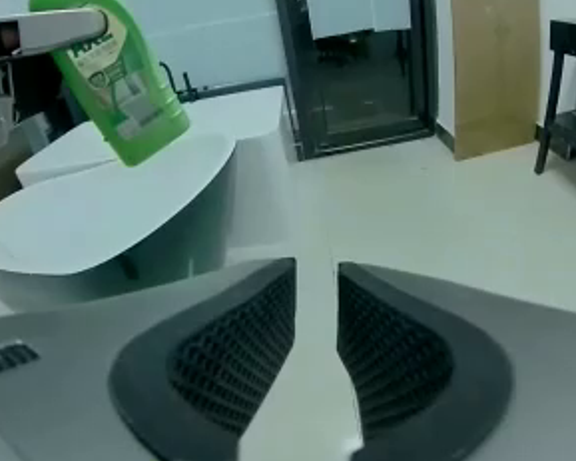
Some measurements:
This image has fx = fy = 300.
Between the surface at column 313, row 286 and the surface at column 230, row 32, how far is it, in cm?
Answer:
Around 146 cm.
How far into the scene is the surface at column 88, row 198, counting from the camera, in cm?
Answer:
Roughly 116 cm from the viewpoint.
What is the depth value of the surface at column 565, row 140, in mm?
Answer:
It's roughly 1051 mm from the lens.
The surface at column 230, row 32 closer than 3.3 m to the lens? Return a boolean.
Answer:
true
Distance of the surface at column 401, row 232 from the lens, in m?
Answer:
About 1.34 m from the camera.
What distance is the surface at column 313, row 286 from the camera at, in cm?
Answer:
The depth is 125 cm.
